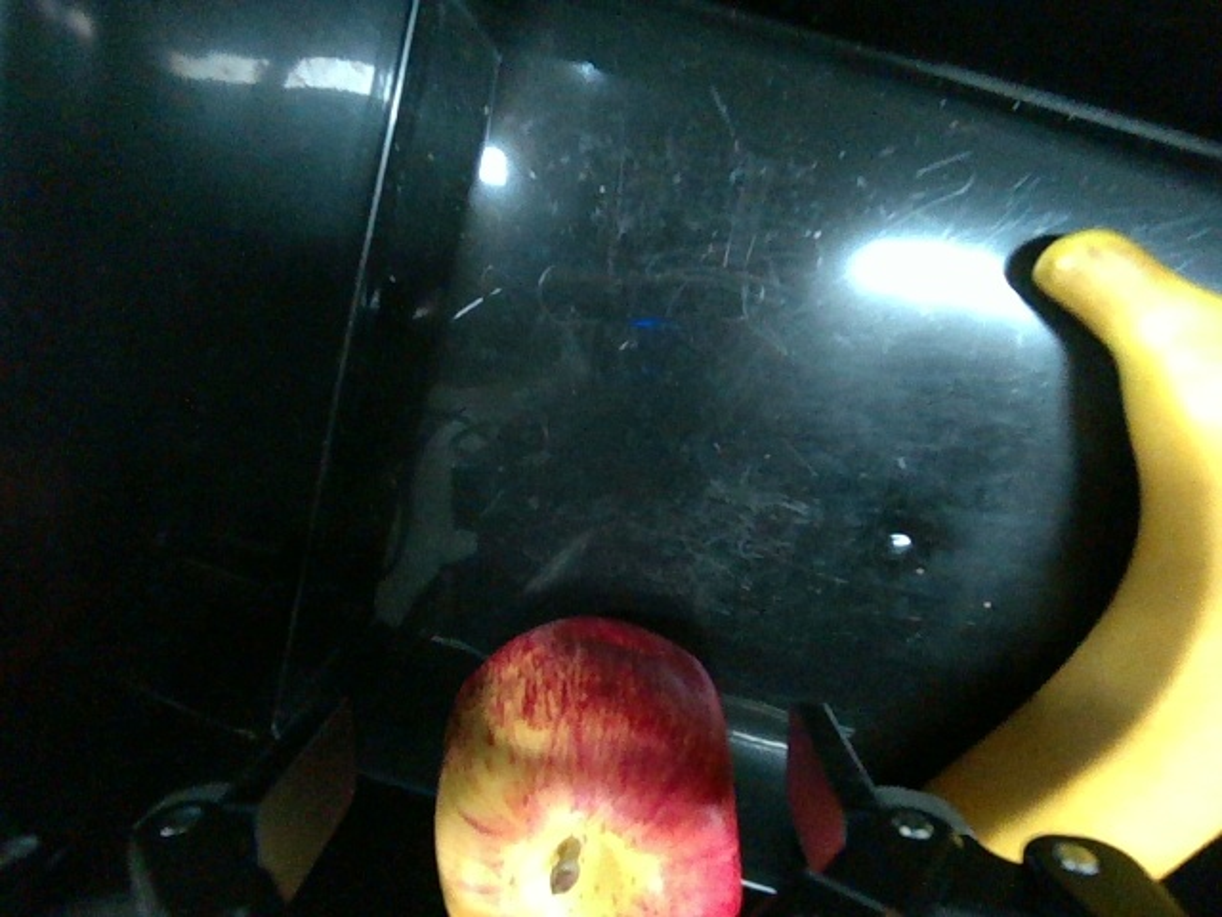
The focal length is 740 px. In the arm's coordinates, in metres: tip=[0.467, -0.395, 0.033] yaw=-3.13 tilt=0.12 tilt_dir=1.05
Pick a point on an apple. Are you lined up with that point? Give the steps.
Apple: pixel (587, 784)
Going straight down, the gripper lands at: (570, 746)
Gap right in the image ~ 0.006 m
Gap up in the image ~ 0.008 m (measured parallel to the ground, though from here the point appears below the landing spot)
Image right, in the arm's axes = (cos(yaw), sin(yaw)) = (cos(-3.13), sin(-3.13)) = (-1.000, -0.012)
Image up, in the arm's axes = (-sin(yaw), cos(yaw)) = (0.012, -1.000)
Move = gap right * image right + gap up * image up = 0.006 * (-1.000, -0.012) + 0.008 * (0.012, -1.000) = (-0.006, -0.008) m
New position = tip + move = (0.467, -0.395) + (-0.006, -0.008) = (0.461, -0.403) m
Distance to move = sqrt((-0.006)**2 + (-0.008)**2) = 0.010 m
Lined up (within 0.02 m)? 0.010 < 0.02, so yes
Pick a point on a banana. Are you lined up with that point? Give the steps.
Banana: pixel (1110, 755)
Going straight down, the gripper lands at: (570, 746)
Gap right in the image ~ 0.119 m
Gap up in the image ~ -0.004 m
Image right, in the arm's axes = (cos(yaw), sin(yaw)) = (cos(-3.13), sin(-3.13)) = (-1.000, -0.012)
Image up, in the arm's axes = (-sin(yaw), cos(yaw)) = (0.012, -1.000)
Move = gap right * image right + gap up * image up = 0.119 * (-1.000, -0.012) + (-0.004) * (0.012, -1.000) = (-0.119, 0.003) m
New position = tip + move = (0.467, -0.395) + (-0.119, 0.003) = (0.348, -0.392) m
Distance to move = sqrt((-0.119)**2 + 0.003**2) = 0.119 m
Lined up (within 0.02 m)? 0.119 >= 0.02, so no
